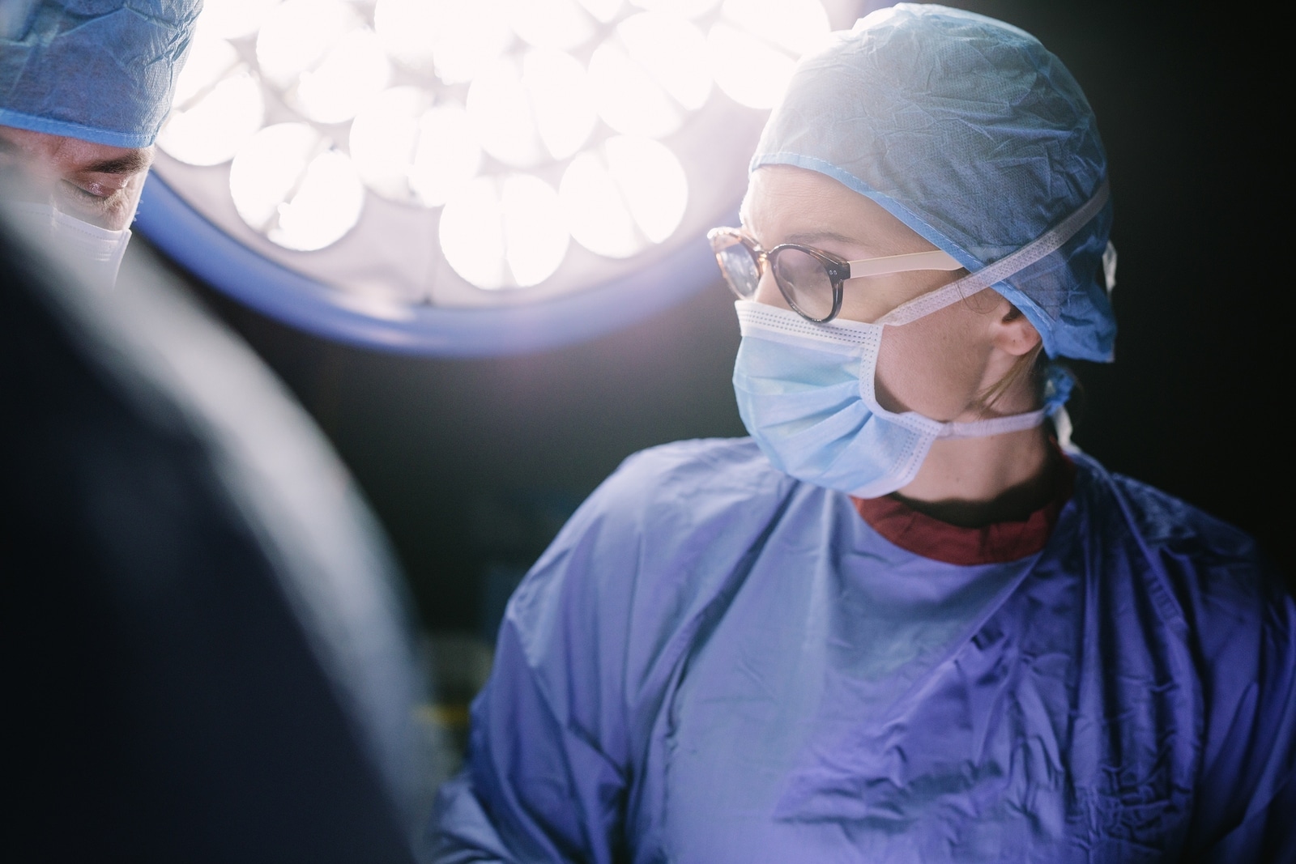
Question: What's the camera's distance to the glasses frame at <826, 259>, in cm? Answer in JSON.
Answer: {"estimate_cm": 63.7}

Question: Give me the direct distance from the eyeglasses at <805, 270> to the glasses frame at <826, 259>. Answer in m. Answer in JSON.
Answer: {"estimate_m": 0.014}

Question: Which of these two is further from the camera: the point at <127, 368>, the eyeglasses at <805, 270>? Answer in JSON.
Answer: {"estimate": "eyeglasses at <805, 270>"}

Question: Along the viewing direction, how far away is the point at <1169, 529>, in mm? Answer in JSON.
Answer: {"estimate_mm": 692}

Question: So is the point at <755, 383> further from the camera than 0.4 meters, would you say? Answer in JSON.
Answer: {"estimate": true}

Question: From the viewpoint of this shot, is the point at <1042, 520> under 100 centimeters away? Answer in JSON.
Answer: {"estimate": true}

